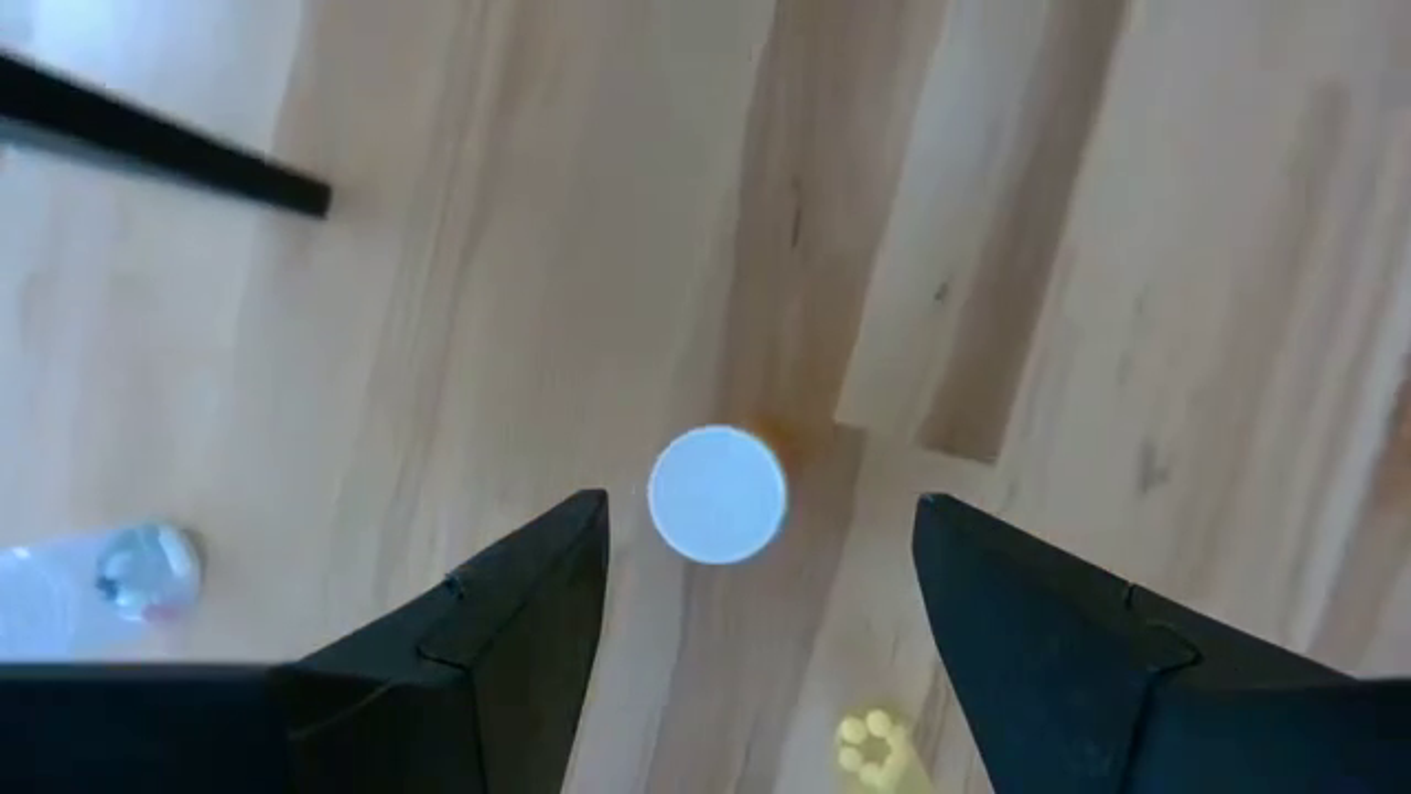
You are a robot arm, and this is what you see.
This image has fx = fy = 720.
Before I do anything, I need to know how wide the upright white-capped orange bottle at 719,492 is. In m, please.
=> 0.027 metres
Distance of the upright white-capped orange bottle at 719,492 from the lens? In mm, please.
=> 139 millimetres
